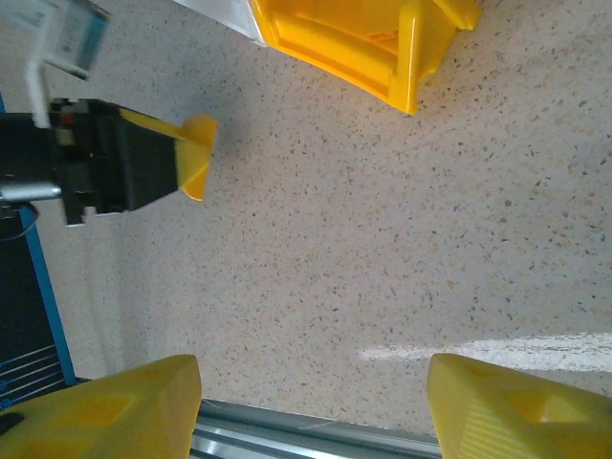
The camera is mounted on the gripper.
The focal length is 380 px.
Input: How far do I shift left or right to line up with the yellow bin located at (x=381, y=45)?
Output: 4 cm right
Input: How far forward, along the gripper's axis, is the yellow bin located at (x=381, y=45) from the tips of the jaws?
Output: 17 cm
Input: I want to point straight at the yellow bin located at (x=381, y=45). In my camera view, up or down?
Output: up
